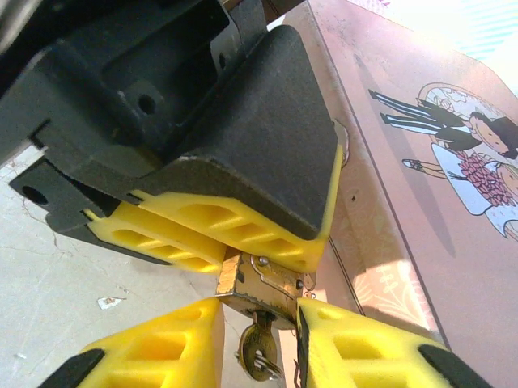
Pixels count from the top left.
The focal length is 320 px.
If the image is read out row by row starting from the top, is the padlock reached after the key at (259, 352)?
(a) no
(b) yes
(a)
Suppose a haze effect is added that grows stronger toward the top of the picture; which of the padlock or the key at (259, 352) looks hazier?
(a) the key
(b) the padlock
(b)
